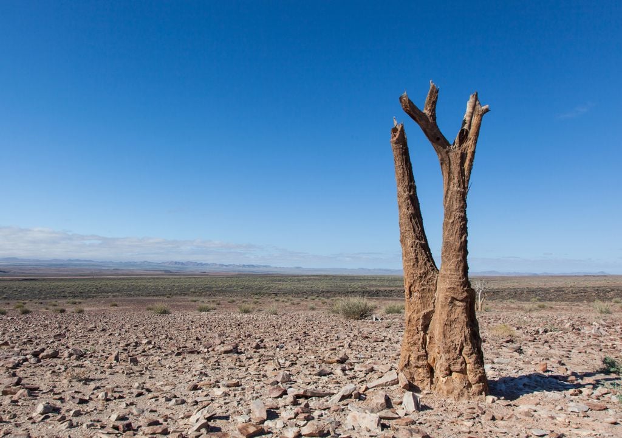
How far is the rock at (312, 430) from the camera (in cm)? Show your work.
Edges: (300, 428), (328, 428)
Actual size ≈ 36.1 cm
Size in pixels = 328 - 300 = 28 px
Focal length ≈ 430 px
Distance from the camera = focal length * actual size / size in pixels = 430 * 36.1 / 28 = 554.4 cm
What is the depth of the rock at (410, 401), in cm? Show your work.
Edges: (410, 391), (410, 413)
Actual size ≈ 32.7 cm
Size in pixels = 413 - 391 = 22 px
Distance from the camera = focal length * actual size / size in pixels = 430 * 32.7 / 22 = 639.1 cm
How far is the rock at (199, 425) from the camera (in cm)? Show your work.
Edges: (187, 431), (208, 423)
Actual size ≈ 30.0 cm
Size in pixels = sqrt((208 - 187)^2 + (431 - 423)^2) = 22 px
Distance from the camera = focal length * actual size / size in pixels = 430 * 30.0 / 22 = 586.4 cm
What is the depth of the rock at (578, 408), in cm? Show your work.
Edges: (567, 408), (588, 408)
Actual size ≈ 31.7 cm
Size in pixels = 588 - 567 = 21 px
Distance from the camera = focal length * actual size / size in pixels = 430 * 31.7 / 21 = 649.1 cm
